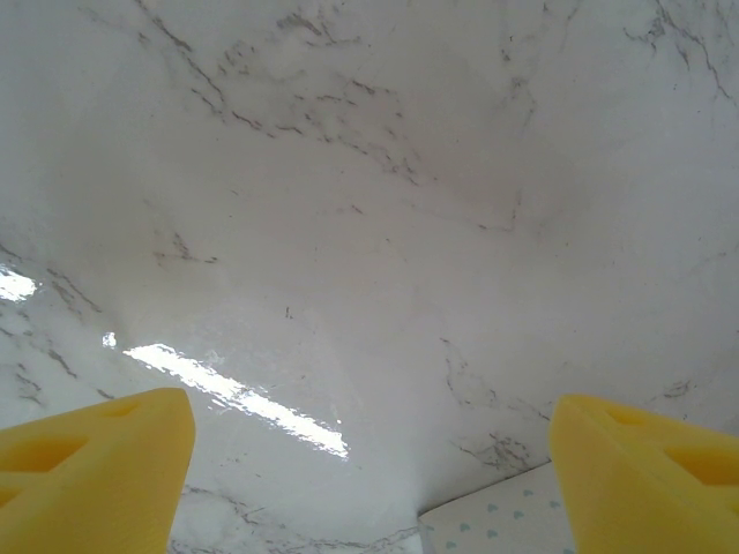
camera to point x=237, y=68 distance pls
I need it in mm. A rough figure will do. 104mm
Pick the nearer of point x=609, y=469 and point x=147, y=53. point x=609, y=469
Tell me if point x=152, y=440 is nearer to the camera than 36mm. no
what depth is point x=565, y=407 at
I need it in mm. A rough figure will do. 88mm
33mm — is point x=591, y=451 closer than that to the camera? no
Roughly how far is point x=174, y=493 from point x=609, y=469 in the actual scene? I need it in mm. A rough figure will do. 80mm
